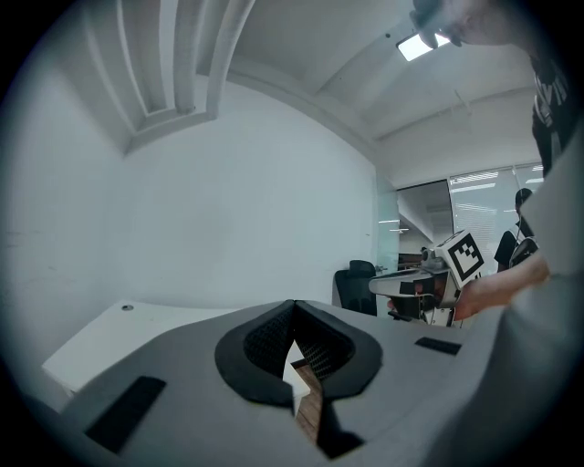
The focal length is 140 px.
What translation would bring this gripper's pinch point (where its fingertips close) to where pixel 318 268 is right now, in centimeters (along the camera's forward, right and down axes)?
(105.4, 21.6, 25.4)

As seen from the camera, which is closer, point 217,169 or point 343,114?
point 217,169

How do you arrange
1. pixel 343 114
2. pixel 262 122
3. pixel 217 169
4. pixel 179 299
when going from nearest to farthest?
pixel 179 299
pixel 217 169
pixel 262 122
pixel 343 114

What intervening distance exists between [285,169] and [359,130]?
1.969m

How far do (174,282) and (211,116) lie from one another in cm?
113.5

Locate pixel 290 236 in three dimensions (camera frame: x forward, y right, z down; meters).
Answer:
(1.029, -0.018, 0.025)

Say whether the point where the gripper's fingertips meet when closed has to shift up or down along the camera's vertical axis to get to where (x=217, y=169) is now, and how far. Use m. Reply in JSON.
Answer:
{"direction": "up", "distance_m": 0.466}

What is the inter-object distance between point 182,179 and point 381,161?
9.884 feet

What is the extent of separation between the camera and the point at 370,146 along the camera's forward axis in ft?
6.880

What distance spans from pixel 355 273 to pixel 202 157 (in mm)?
1571

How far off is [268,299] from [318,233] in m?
0.664

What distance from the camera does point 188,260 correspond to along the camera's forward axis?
26.65 inches

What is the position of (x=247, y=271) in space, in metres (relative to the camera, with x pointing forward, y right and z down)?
(0.857, -0.296, 0.248)

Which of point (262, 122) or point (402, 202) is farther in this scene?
point (402, 202)

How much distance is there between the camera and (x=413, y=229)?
11.975 feet

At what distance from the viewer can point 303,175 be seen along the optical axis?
1.111 meters

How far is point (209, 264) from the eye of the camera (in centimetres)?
73.9

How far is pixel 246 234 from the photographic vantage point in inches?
34.04

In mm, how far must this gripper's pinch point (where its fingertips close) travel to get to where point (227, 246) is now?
804

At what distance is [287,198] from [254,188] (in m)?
0.265

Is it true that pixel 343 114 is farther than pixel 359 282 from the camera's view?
Yes

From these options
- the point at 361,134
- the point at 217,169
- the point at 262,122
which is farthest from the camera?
the point at 361,134

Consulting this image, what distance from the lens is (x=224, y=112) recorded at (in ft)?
2.526

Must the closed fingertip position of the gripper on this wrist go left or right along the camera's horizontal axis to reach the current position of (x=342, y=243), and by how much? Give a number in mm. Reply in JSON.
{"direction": "right", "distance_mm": 488}

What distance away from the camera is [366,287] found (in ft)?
4.169

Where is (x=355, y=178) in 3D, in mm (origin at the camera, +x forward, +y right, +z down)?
(1504, 747, -662)

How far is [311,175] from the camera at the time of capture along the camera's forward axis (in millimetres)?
1158
